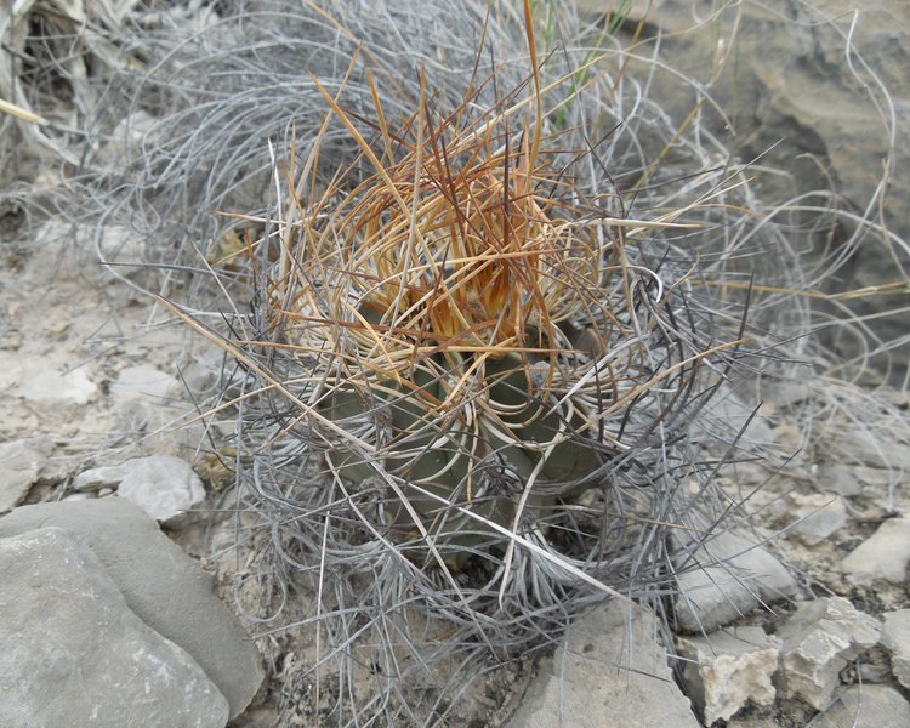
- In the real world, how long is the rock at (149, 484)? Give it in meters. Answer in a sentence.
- I'd guess 0.053 m.
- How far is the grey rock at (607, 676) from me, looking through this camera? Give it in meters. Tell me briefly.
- Around 0.468 m.
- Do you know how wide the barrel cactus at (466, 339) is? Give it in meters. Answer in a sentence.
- I'd put it at 0.196 m.
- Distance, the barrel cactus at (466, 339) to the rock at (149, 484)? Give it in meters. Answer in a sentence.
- It comes to 0.162 m.
